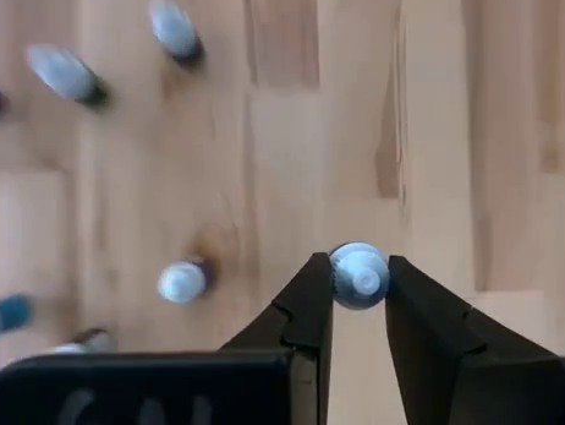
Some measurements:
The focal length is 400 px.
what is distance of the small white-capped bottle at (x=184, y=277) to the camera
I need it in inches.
7.1 in from the camera.
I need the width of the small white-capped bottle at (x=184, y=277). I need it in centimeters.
2.3 cm, roughly.
